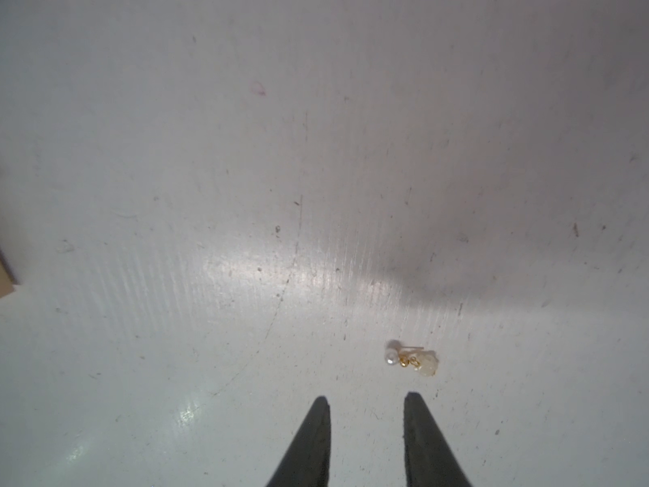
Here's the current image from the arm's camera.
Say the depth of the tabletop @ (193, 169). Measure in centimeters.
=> The distance between the lens and the tabletop @ (193, 169) is 10.5 cm.
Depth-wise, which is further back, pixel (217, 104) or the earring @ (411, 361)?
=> Ranking pixel (217, 104) and the earring @ (411, 361) by depth, the farther comes out as the earring @ (411, 361).
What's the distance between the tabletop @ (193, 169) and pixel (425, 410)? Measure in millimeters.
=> A straight line from the tabletop @ (193, 169) to pixel (425, 410) would be 110 mm long.
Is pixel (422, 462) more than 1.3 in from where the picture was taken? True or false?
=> true
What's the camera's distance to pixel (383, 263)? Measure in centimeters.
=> Pixel (383, 263) lies at roughly 11.3 cm from the camera.
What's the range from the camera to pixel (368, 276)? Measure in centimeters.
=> Looking through the camera, pixel (368, 276) is about 11.6 cm away.
